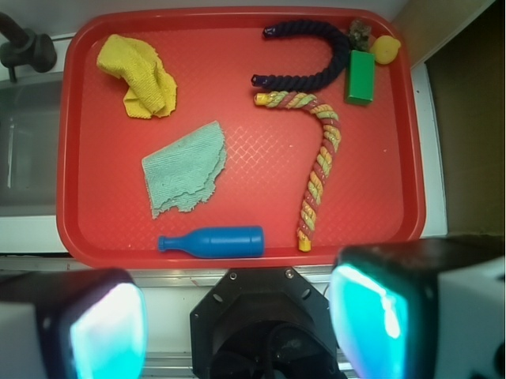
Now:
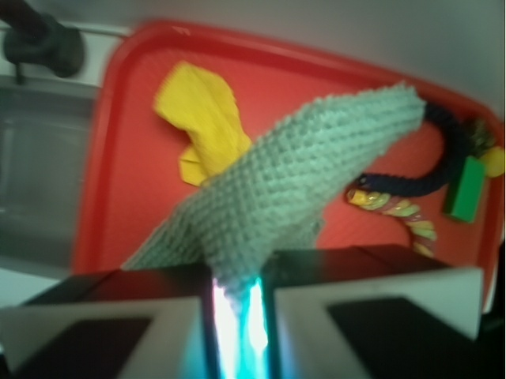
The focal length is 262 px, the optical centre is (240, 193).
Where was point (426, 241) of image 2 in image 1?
[329, 120]
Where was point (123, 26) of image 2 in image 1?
[76, 30]
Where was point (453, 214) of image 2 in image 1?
[351, 96]
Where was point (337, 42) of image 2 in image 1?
out of view
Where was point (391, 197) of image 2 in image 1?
[289, 92]
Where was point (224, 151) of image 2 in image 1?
[146, 79]
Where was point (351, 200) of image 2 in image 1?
[257, 103]
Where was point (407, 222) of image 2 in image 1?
[310, 110]
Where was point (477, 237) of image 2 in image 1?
[388, 114]
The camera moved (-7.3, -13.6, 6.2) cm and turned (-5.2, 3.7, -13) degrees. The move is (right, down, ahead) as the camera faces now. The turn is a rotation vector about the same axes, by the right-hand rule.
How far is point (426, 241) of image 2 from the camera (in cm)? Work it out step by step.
In image 1: (329, 120)
Lens distortion: too large to triangulate
Depth ≈ 24.6 cm
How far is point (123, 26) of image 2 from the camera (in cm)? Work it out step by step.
In image 1: (76, 30)
Lens distortion: too large to triangulate
Depth ≈ 21.7 cm
